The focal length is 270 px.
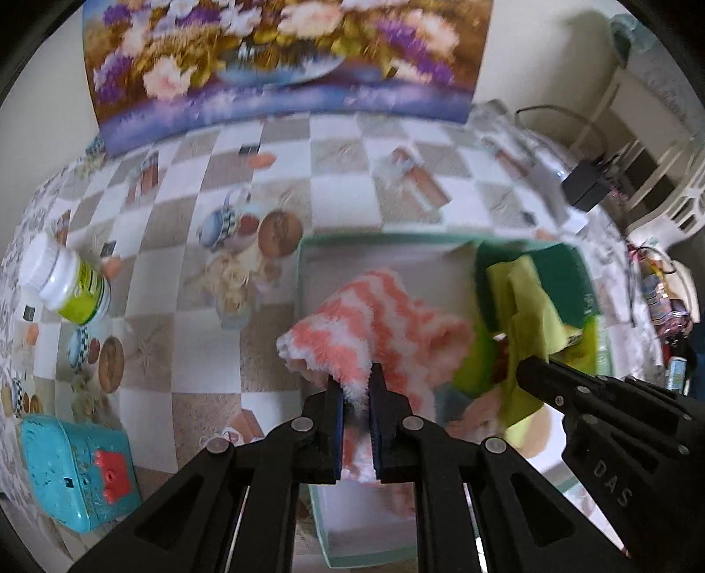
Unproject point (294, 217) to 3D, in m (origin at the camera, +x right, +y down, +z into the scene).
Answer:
(-0.051, -0.077, 0.232)

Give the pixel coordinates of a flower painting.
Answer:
(282, 57)

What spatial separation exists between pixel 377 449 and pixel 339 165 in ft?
0.882

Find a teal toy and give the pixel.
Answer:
[75, 472]

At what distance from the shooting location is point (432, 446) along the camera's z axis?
0.066 meters

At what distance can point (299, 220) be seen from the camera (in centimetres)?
23.2

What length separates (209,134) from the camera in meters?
0.281

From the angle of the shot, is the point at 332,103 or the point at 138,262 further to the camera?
the point at 332,103

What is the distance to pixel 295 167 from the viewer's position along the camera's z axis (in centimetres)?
25.7

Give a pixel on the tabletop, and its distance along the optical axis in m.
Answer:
(212, 185), 0.244 m

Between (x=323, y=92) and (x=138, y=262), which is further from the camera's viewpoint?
(x=323, y=92)

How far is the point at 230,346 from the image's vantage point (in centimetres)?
18.9

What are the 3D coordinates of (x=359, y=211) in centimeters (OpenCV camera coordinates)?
(0.7, -8.5, 24.0)

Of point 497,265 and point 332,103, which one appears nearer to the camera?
point 497,265

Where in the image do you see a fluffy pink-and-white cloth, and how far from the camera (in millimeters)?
(379,326), 128 millimeters

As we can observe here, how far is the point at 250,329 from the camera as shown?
7.68 inches

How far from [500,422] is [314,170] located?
27.5 cm

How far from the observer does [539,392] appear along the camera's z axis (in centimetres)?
10.8

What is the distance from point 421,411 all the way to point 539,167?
39.6 cm

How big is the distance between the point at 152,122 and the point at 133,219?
183 millimetres

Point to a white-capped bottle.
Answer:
(66,282)

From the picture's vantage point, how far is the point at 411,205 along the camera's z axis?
0.813ft
